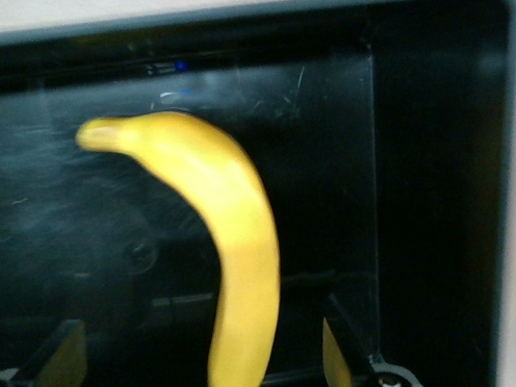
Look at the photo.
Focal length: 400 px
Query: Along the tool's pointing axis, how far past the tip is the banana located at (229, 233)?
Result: 1.8in ahead.
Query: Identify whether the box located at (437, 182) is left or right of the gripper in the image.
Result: Right!
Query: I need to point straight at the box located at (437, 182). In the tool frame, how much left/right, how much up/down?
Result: Go 4.2in to the right and 2.2in up.
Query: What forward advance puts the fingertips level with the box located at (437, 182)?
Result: I'd say 1.2in.
